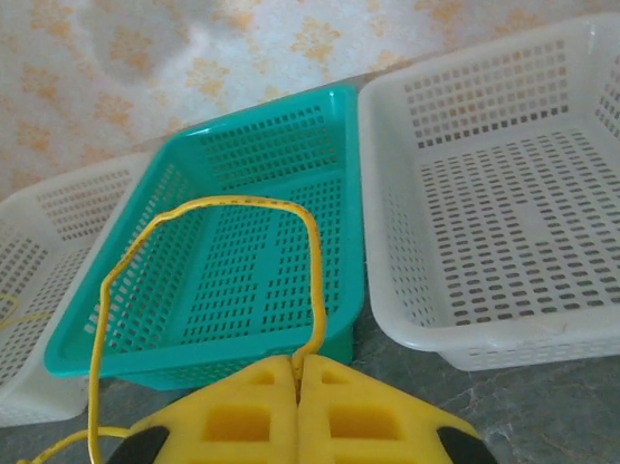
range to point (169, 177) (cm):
54
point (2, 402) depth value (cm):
33
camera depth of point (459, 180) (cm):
47
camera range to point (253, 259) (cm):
50
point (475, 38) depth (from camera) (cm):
48
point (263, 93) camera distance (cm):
54
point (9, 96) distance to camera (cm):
57
